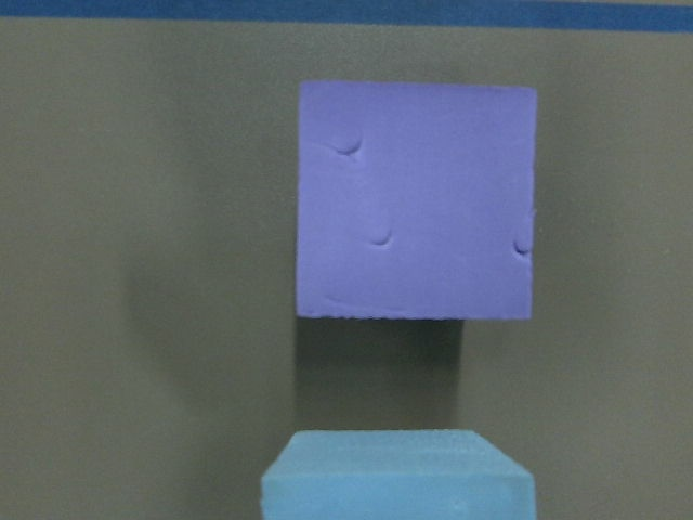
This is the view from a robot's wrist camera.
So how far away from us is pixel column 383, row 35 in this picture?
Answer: Around 18.3 cm.
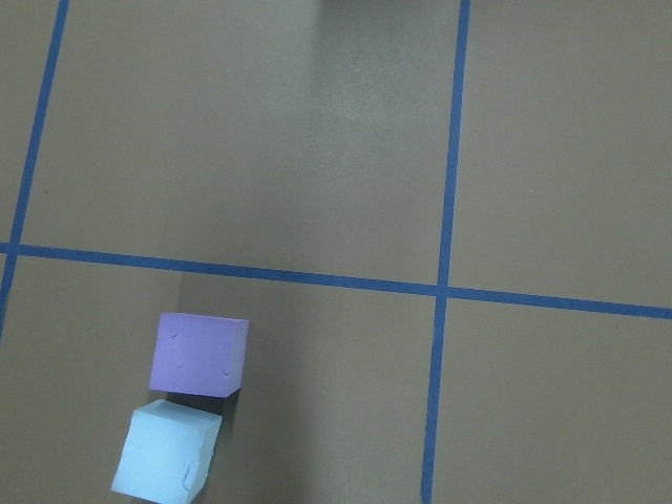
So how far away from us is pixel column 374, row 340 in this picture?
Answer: Around 44.0 cm.
